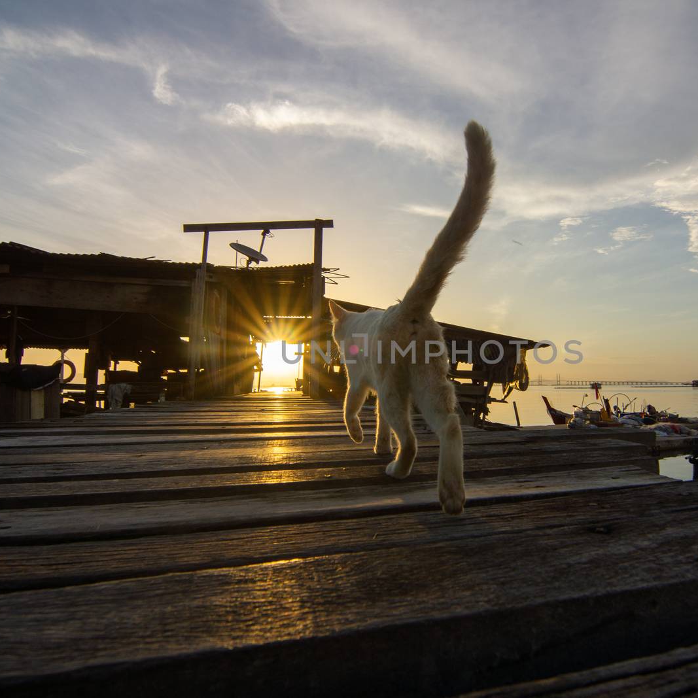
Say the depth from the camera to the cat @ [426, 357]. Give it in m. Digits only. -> 0.718
